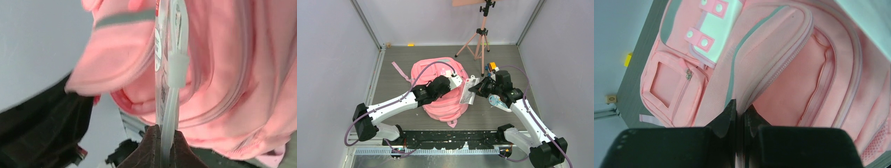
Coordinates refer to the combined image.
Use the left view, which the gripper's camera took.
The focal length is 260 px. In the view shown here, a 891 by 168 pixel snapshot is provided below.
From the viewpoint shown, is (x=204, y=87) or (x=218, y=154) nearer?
(x=204, y=87)

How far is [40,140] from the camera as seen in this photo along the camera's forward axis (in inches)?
8.98

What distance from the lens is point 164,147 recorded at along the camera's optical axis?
0.107 m

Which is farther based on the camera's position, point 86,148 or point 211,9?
point 86,148

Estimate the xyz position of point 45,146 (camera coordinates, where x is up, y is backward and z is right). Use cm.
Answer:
(-5.5, -22.8, -8.9)

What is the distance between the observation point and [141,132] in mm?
783

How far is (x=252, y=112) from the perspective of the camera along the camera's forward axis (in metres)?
0.220

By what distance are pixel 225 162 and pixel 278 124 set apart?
229 millimetres

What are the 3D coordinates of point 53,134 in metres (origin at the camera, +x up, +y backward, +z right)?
(-0.046, -0.236, -0.085)

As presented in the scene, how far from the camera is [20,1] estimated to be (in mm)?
750

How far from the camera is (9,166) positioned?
21.0cm

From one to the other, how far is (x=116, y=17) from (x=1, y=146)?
0.460 ft

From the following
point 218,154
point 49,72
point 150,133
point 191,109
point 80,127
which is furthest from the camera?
point 49,72

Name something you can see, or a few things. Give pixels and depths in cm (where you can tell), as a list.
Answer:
- bag [268,49]: 19.3 cm
- packet [168,61]

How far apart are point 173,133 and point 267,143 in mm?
194

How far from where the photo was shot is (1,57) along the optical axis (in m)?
0.742

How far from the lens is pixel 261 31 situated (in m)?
0.189

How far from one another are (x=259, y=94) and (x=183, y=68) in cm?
13.2
